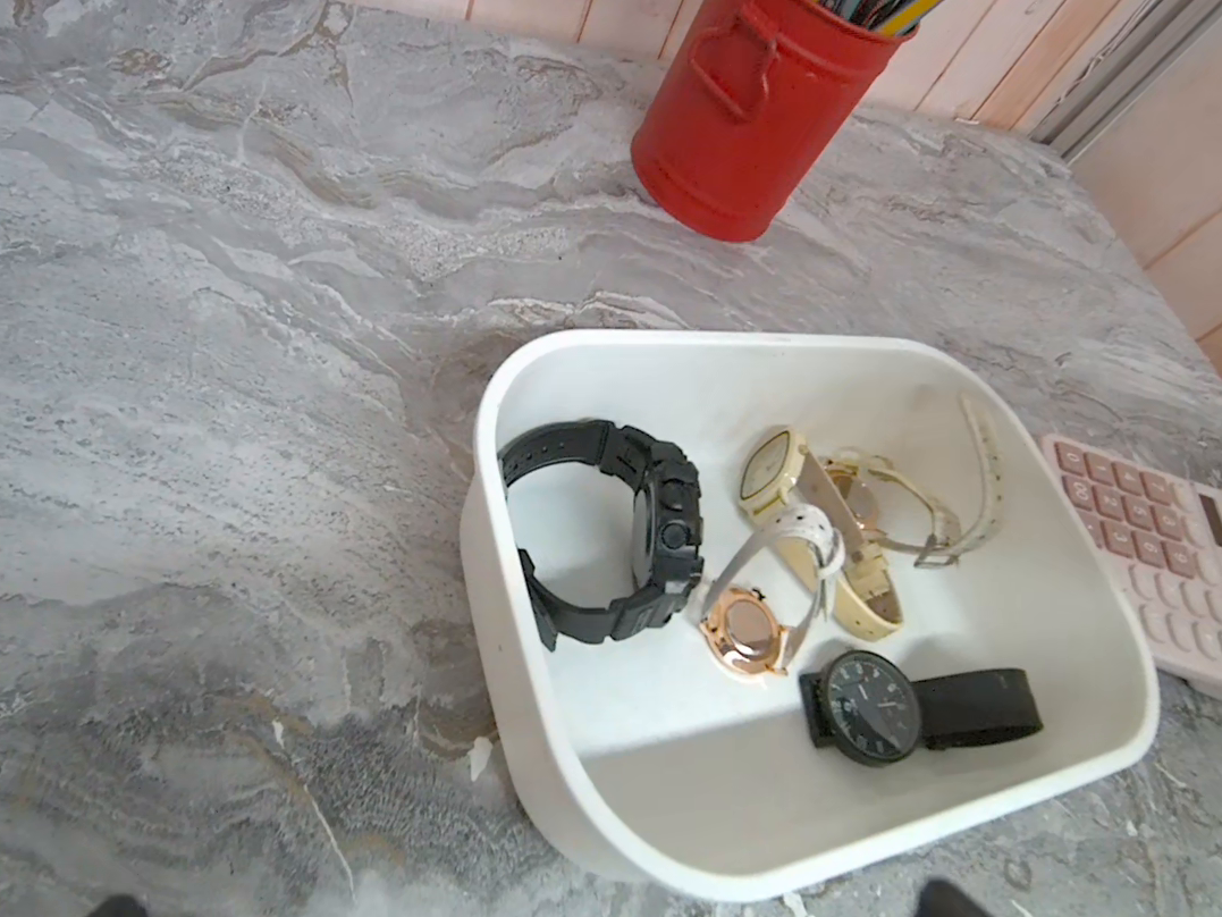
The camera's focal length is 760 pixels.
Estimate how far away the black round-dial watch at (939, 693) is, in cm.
28.2
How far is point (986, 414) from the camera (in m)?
0.29
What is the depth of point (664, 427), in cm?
30.2
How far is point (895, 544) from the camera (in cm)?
31.6
